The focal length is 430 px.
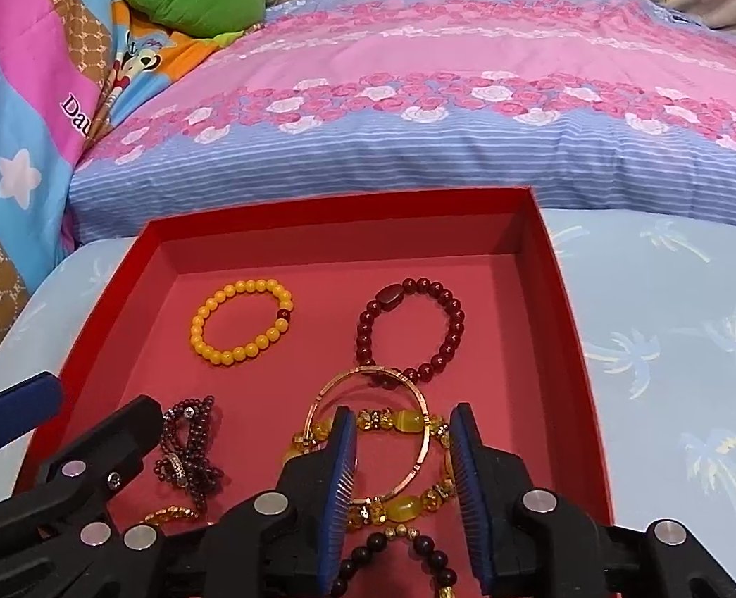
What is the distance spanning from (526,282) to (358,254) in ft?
0.335

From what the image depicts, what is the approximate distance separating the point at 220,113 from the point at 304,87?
93 mm

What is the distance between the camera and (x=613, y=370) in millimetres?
188

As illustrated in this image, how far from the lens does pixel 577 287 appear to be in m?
0.228

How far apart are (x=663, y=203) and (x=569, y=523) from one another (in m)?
0.312

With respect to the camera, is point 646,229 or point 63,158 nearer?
point 646,229

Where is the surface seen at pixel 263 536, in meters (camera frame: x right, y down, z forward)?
(-0.019, 0.042, 0.068)

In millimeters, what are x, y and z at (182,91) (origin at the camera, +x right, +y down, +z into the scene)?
(-260, -284, 514)

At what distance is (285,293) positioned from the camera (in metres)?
0.255

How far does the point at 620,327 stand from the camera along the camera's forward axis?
0.204 m

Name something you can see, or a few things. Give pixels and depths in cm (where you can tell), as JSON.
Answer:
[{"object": "round table", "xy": [715, 403], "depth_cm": 16.1}, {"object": "red tray", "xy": [568, 332], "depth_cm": 15.8}, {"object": "gold bangle", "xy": [373, 431]}]

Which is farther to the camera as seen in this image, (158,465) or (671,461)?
(158,465)

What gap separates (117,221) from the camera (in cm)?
40.0

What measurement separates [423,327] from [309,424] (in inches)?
3.11

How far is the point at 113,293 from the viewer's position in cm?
22.9

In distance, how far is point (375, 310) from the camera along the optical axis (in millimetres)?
237

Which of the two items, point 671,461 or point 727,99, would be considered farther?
point 727,99

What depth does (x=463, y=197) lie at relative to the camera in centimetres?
23.1
